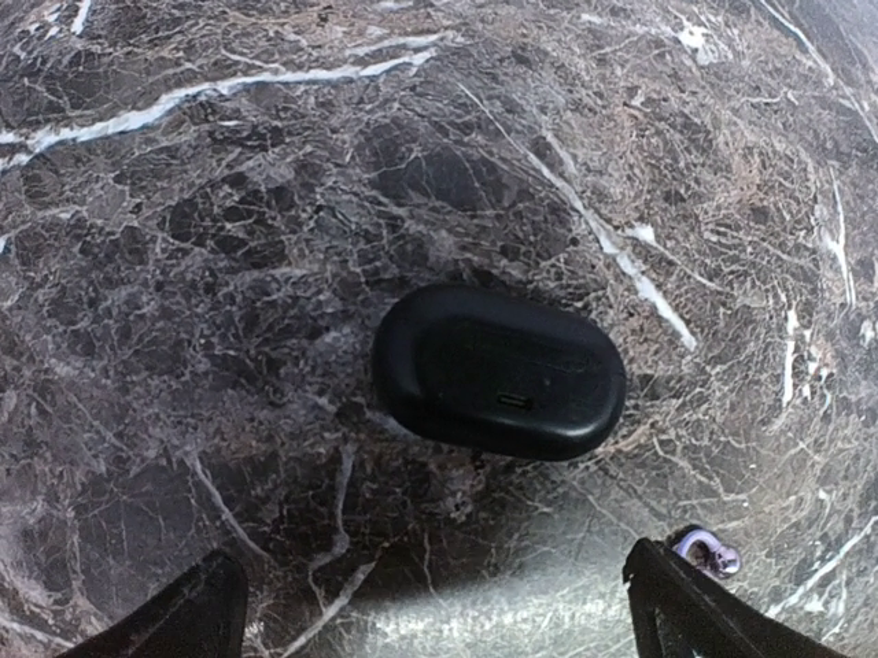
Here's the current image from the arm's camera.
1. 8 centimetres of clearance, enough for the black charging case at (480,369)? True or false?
True
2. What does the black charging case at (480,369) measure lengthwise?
About 6.3 centimetres
